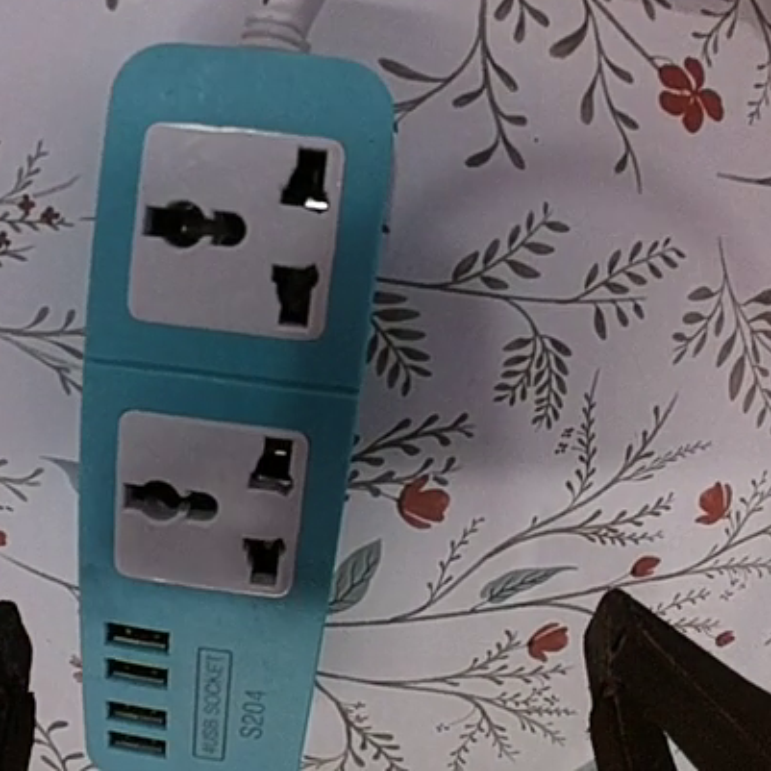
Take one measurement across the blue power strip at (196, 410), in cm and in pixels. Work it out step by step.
Actual size ≈ 4.8 cm
Opposite edges: (84, 399), (356, 427)
Size in pixels = √((356 − 84)² + (427 − 399)²) = 273 px
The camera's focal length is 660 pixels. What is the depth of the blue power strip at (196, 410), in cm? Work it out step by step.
Distance from the camera = focal length × actual size / size in pixels = 660 × 4.8 / 273 = 11.6 cm
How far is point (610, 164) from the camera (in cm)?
13.5
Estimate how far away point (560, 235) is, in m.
0.14
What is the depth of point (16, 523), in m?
0.15
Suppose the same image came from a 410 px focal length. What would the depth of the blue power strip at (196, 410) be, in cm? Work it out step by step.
Distance from the camera = focal length × actual size / size in pixels = 410 × 4.8 / 273 = 7.2 cm
